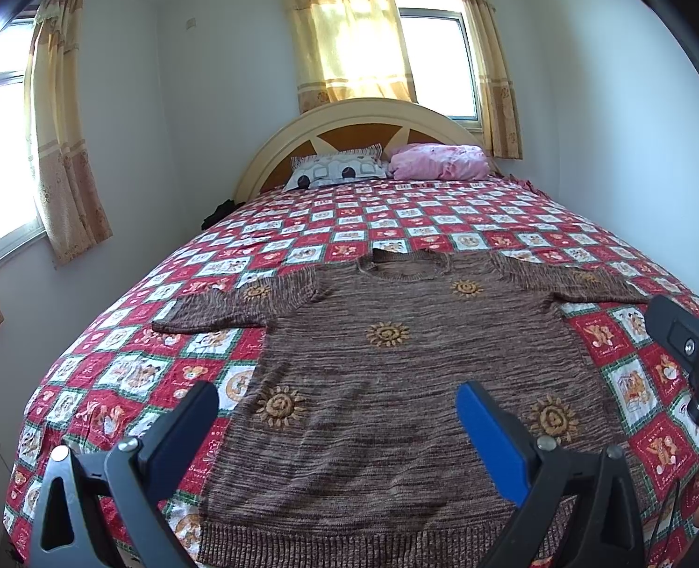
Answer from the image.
<question>how far is the surface at (383, 493) from the surface at (96, 242) in real life
Options: 167.0 cm | 98.5 cm | 283.3 cm</question>
<answer>167.0 cm</answer>
<question>Could you estimate how far the surface at (374, 231) is from the camera?
Options: 36.7 cm | 73.7 cm</question>
<answer>73.7 cm</answer>
<question>So how far is the surface at (374, 231) from the surface at (172, 214)?
Options: 54.8 cm | 177.3 cm | 81.0 cm | 119.9 cm</question>
<answer>177.3 cm</answer>
<question>Quick one: depth of the surface at (172, 214)?
Options: 179.1 cm | 313.4 cm</question>
<answer>179.1 cm</answer>
<question>Could you check if the surface at (334, 113) is closer to the camera than 280 cm?
Options: No | Yes</question>
<answer>Yes</answer>
<question>What is the Euclidean distance between the surface at (556, 208) and the surface at (449, 319)?
Options: 91.1 cm | 62.5 cm</question>
<answer>91.1 cm</answer>
